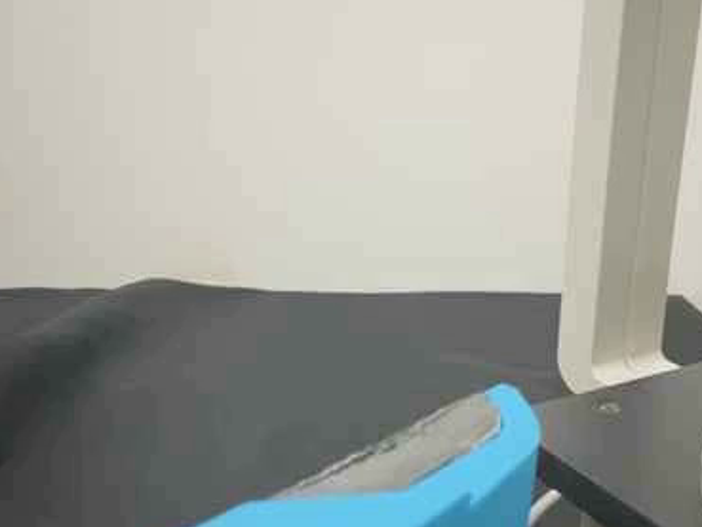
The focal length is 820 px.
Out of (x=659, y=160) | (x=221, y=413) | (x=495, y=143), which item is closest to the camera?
(x=659, y=160)

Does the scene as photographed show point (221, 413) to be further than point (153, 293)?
No

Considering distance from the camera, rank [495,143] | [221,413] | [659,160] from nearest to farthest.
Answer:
[659,160] → [221,413] → [495,143]

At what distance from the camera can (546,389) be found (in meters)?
0.74

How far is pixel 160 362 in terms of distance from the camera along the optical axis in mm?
816

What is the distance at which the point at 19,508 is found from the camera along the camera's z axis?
569mm

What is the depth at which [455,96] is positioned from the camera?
96.8cm

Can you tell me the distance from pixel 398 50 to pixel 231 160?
0.24 meters

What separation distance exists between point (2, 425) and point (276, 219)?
0.46 meters

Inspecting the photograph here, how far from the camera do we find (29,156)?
1.05 meters

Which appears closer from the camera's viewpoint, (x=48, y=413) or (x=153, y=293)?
(x=48, y=413)

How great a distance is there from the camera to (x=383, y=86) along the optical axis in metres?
0.98

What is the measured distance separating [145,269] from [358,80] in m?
0.36

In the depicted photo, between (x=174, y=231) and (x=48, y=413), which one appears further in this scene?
(x=174, y=231)

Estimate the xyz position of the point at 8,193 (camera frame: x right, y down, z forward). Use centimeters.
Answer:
(-42.2, -8.6, 107.3)

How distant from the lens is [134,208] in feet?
3.47

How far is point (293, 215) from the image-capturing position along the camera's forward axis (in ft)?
3.39

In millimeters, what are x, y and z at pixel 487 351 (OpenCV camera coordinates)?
(140, 89, 832)

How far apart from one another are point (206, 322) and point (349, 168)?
0.831 feet

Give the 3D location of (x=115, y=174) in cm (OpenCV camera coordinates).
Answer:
(-28.7, -10.8, 104.7)

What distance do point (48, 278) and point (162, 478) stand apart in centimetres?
57.5

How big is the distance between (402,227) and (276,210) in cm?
15.6

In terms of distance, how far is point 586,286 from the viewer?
13.13 inches
